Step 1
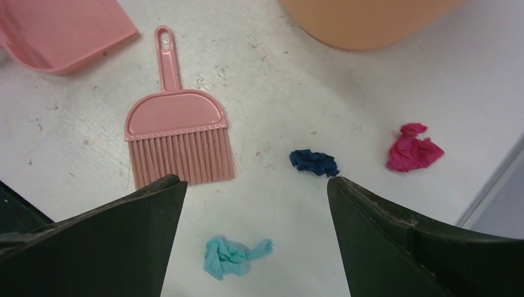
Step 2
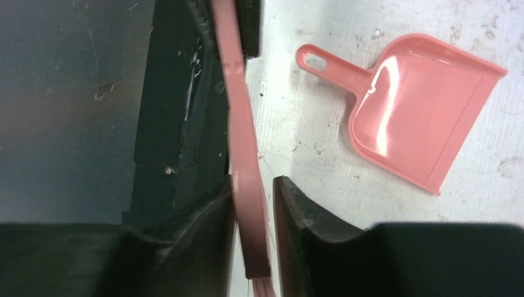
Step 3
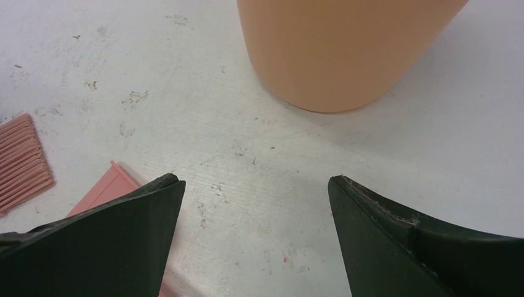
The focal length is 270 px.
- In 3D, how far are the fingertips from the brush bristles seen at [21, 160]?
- 357 millimetres
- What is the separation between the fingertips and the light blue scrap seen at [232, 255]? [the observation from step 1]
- 207 millimetres
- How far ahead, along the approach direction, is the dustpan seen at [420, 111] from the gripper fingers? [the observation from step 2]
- 138 millimetres
